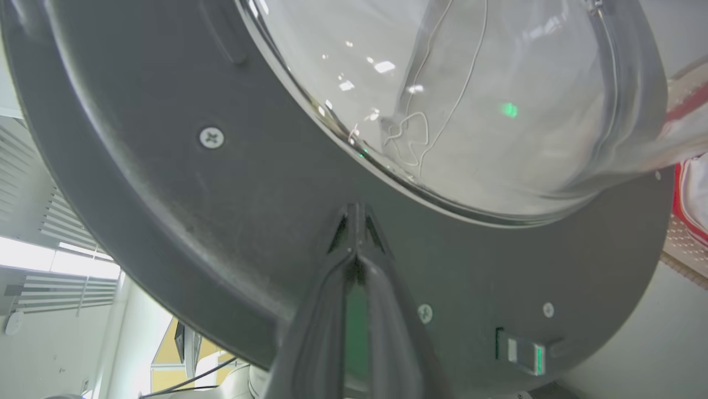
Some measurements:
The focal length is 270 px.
(1) Given 0.058 metres, is the surface at (133, 70) nearer the camera than that?
Solution: no
